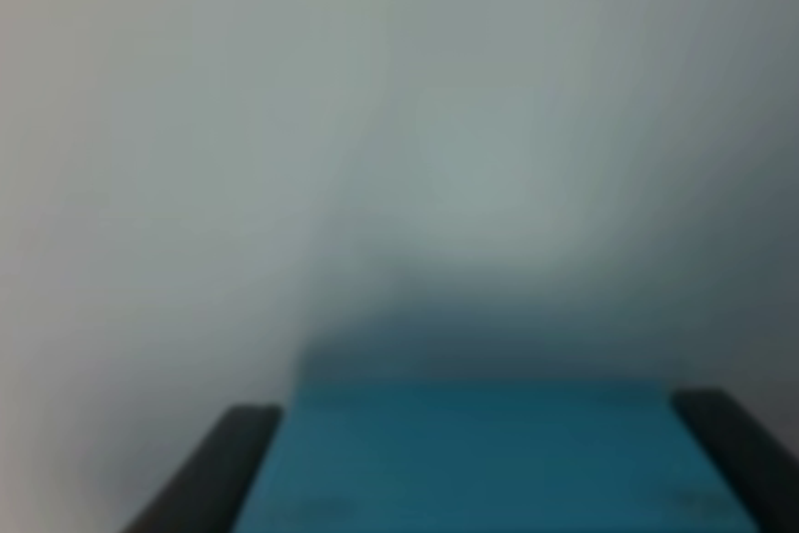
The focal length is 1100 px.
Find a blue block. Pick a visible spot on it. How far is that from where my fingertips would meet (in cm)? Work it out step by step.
Where the fingertips would meet: at (466, 466), depth ≈ 12.0 cm
Blue block: at (404, 497), depth ≈ 10.7 cm
Forward = object depth − fingertip depth = 10.7 − 12.0 = -1.3 cm
Right of the fingertips ≈ -0.6 cm
Down from the fingertips ≈ 0.0 cm
Distance = √(forward² + right² + down²) = √((-1.3)² + (-0.6)² + 0.0²) = 1.4 cm
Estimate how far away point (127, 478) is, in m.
0.141
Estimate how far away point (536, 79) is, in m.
0.128
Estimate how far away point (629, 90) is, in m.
0.127
